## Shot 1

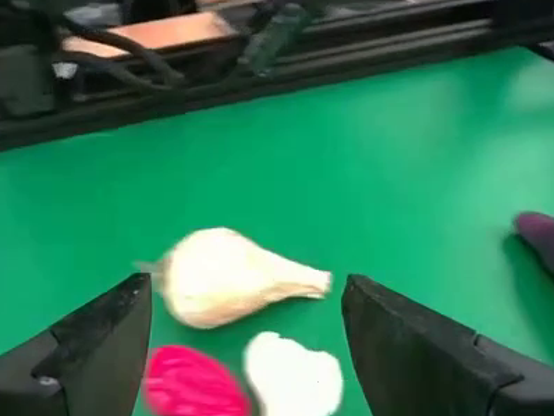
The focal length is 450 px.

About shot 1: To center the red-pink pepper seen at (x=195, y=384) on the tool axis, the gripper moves 1.6 cm to the left and 5.5 cm down.
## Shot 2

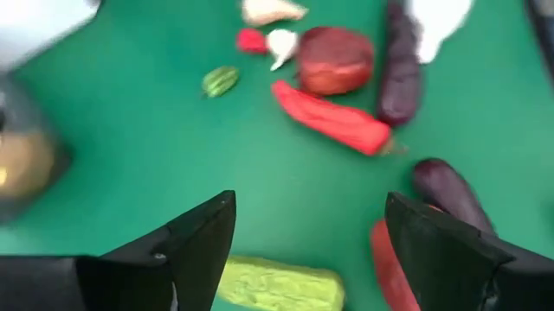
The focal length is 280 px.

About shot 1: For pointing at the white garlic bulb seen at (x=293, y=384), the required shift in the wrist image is down.
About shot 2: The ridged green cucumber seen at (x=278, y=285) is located 14.3 cm from the end effector's fingertips.
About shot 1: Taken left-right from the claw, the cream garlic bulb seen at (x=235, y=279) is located 0.1 cm to the left.
